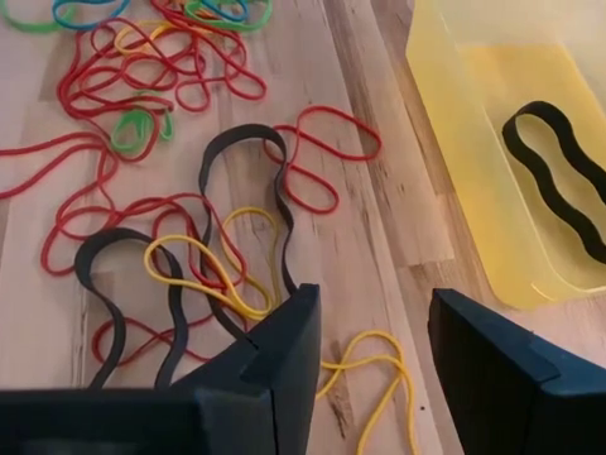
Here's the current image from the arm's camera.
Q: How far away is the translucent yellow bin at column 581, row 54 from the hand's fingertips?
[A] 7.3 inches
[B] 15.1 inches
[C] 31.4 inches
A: B
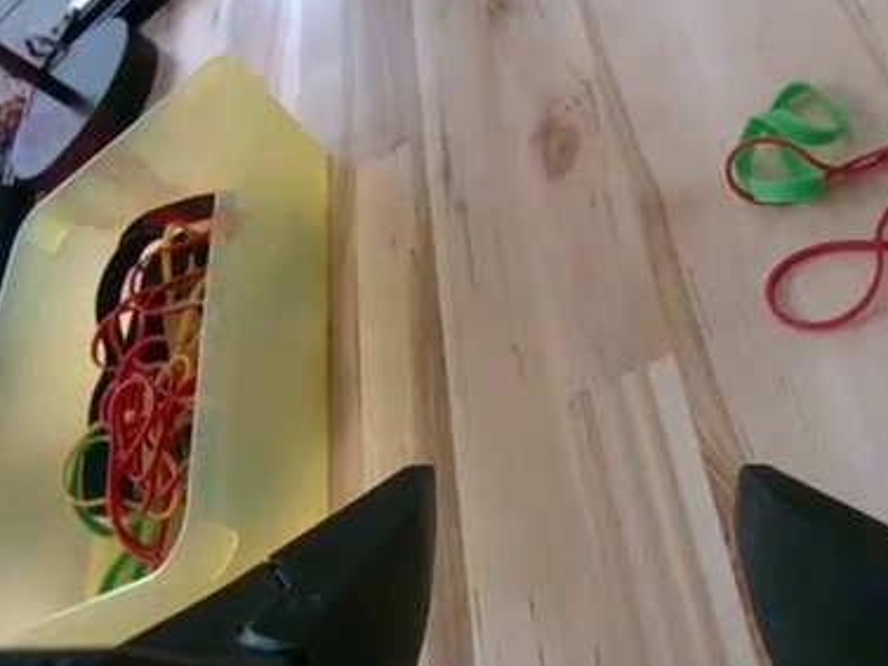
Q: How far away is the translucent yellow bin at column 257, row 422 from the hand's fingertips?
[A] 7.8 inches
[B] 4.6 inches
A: A
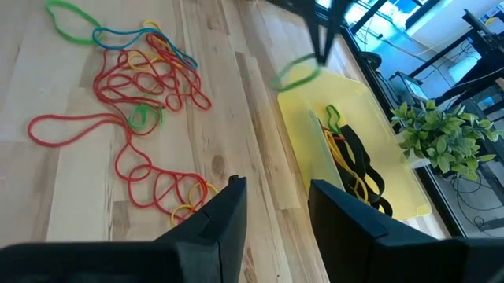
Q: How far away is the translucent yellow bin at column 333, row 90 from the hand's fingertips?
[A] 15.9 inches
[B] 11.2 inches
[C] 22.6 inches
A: A
